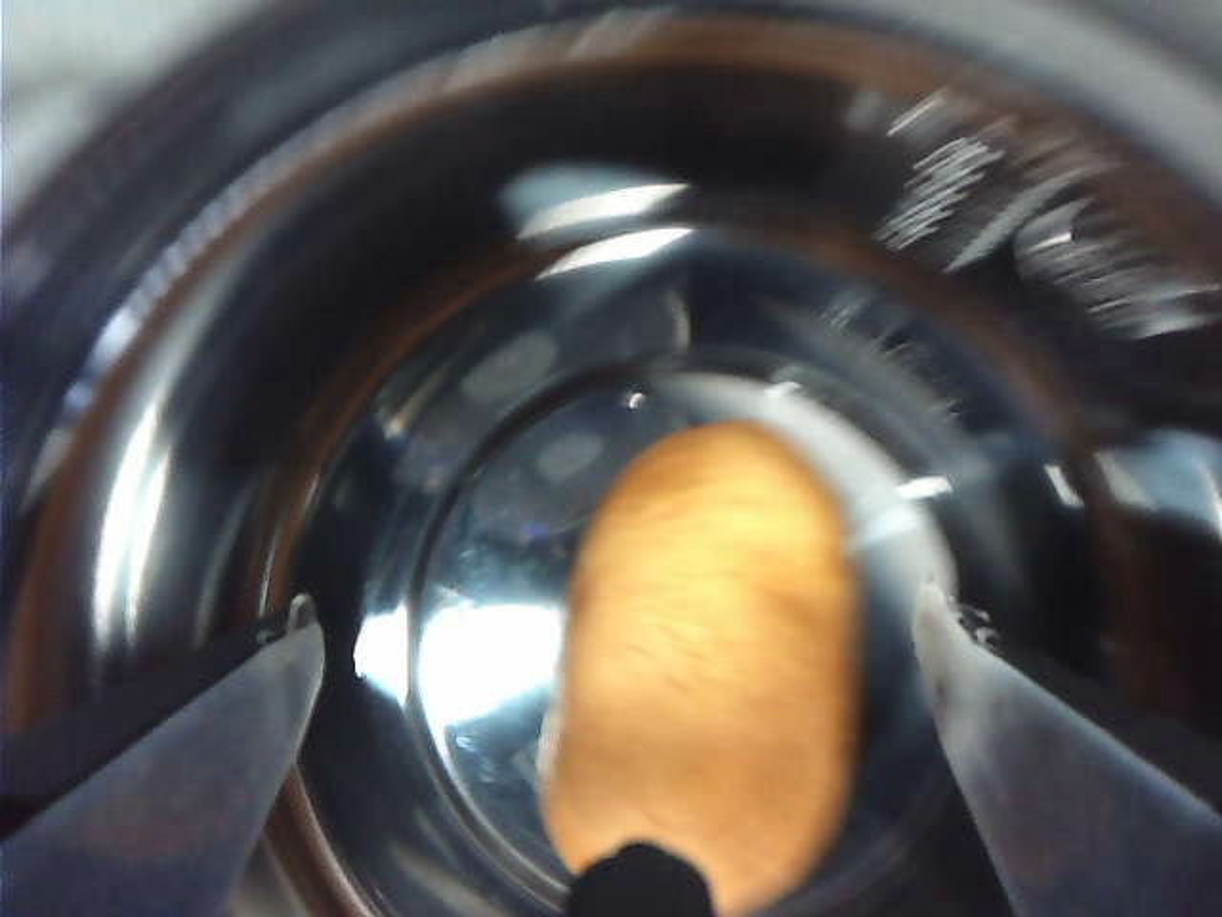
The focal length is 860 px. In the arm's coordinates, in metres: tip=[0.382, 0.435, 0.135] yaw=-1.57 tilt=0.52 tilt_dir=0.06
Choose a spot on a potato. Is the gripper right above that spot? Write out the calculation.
Potato: at (707, 652)
Spot straight below the gripper: (627, 619)
Offset right in the image ≈ 0.014 m
Offset up in the image ≈ -0.005 m
Image right, in the arm's axes = (cos(yaw), sin(yaw)) = (cos(-1.57), sin(-1.57)) = (0.001, -1.000)
Image up, in the arm's axes = (-sin(yaw), cos(yaw)) = (1.000, 0.001)
Move = offset right × image right + offset up × image up = 0.014 × (0.001, -1.000) + (-0.005) × (1.000, 0.001) = (-0.005, -0.014) m
Target = tip + move = (0.382, 0.435) + (-0.005, -0.014) = (0.377, 0.421) m
Distance to move = √((-0.005)² + (-0.014)²) = 0.015 m
Lined up (within 0.02 m)? 0.015 < 0.02, so yes
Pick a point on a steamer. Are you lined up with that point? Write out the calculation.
Steamer: at (231, 383)
Spot straight below the gripper: (627, 619)
Offset right in the image ≈ -0.074 m
Offset up in the image ≈ 0.042 m
Image right, in the arm's axes = (cos(yaw), sin(yaw)) = (cos(-1.57), sin(-1.57)) = (0.001, -1.000)
Image up, in the arm's axes = (-sin(yaw), cos(yaw)) = (1.000, 0.001)
Move = offset right × image right + offset up × image up = -0.074 × (0.001, -1.000) + 0.042 × (1.000, 0.001) = (0.042, 0.074) m
Target = tip + move = (0.382, 0.435) + (0.042, 0.074) = (0.424, 0.509) m
Distance to move = √(0.042² + 0.074²) = 0.085 m
Lined up (within 0.02 m)? 0.085 ≥ 0.02, so no
